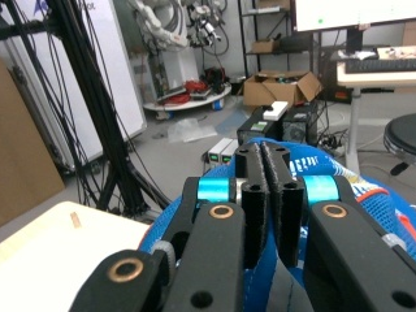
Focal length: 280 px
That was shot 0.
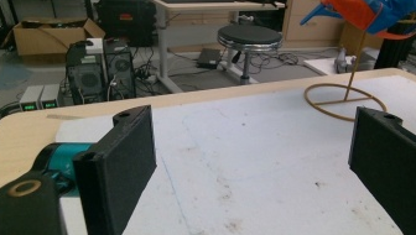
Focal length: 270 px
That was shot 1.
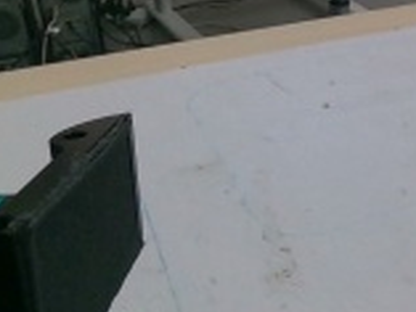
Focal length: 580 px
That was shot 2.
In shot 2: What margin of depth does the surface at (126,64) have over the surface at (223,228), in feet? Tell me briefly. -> 0.6 feet, approximately.
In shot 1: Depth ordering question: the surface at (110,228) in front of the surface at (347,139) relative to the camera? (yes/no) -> Yes.
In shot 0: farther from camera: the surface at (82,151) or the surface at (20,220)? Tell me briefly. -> That would be the surface at (20,220).
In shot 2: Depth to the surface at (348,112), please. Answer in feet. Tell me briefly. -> Somewhere near 1.3 feet.
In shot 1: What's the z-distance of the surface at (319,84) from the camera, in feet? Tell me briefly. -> 1.9 feet from the camera.
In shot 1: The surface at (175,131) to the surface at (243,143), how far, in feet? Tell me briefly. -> Around 0.4 feet.
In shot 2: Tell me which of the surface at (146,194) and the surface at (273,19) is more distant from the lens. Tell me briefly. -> It's the surface at (273,19).
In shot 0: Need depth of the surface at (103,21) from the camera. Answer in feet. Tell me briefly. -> That's 6.4 feet.
